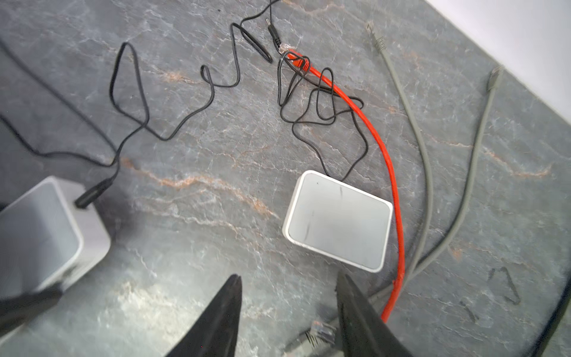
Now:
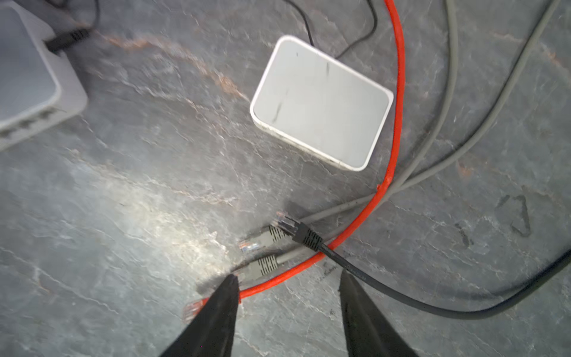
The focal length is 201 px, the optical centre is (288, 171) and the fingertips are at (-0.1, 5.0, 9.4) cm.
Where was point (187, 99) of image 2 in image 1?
[228, 223]
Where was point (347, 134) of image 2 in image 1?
[363, 241]
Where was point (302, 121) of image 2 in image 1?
[327, 235]
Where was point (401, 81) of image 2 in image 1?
[395, 193]
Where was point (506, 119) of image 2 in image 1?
[474, 205]
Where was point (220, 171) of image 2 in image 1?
[258, 284]
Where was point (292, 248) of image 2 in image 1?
[328, 353]
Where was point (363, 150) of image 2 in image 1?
[378, 254]
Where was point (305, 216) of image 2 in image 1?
[335, 317]
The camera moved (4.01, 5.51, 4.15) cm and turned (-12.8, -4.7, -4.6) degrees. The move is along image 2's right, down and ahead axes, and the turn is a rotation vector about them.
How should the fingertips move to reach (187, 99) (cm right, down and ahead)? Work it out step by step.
In image 1: (228, 223)
Lens distortion: small, but non-square pixels can throw off triangulation
Depth ≈ 16.9 cm
Right of the camera ≈ -8.6 cm
Down from the camera ≈ -5.7 cm
Offset = (right, down, depth) − fingertips = (-8.6, -5.7, 16.9) − (-0.1, 5.0, 9.4) = (-8.5, -10.7, 7.5) cm
Between the fingers? no
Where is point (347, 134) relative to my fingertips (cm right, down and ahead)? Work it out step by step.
In image 1: (363, 241)
Lens distortion: small, but non-square pixels can throw off triangulation
Depth ≈ 16.5 cm
Right of the camera = (x − centre x) × depth ÷ focal length = (347 − 288) × 16.5 ÷ 201 = 4.8 cm
Down from the camera = (y − centre y) × depth ÷ focal length = (134 − 171) × 16.5 ÷ 201 = -3.0 cm
Offset = (right, down, depth) − fingertips = (4.8, -3.0, 16.5) − (-0.1, 5.0, 9.4) = (4.9, -8.0, 7.1) cm
Between the fingers? no
